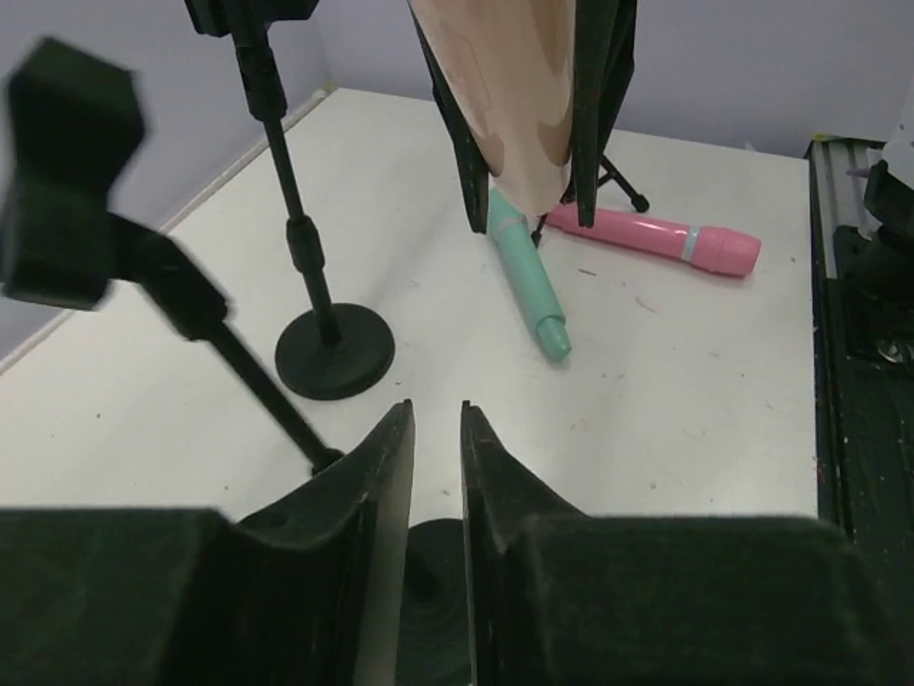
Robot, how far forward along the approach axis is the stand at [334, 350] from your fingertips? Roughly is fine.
0.24 metres or so.
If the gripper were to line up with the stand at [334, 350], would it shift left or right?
Left, I think.
